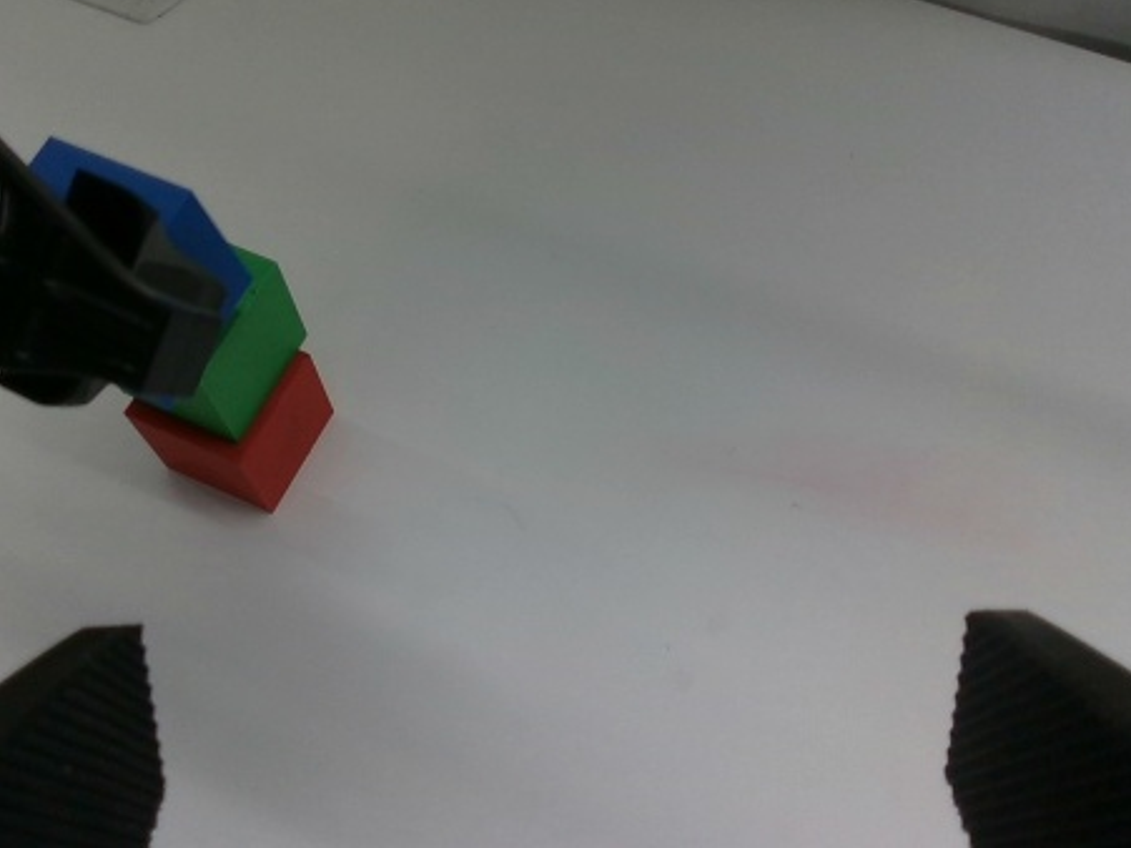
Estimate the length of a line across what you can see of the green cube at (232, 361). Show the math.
True size ≈ 6.2 cm
Endpoints: (200, 424), (280, 270)
Apparent size = √((280 - 200)² + (424 - 270)²) = 174 px
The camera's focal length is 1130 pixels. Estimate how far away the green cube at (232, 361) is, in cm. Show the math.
Depth = focal length · true size / apparent size = 1130 · 6.2 / 174 = 40.3 cm
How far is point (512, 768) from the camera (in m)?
0.40
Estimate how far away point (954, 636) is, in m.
0.41
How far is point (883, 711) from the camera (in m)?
0.40
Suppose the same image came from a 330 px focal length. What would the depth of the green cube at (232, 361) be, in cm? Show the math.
Depth = focal length · true size / apparent size = 330 · 6.2 / 174 = 11.8 cm
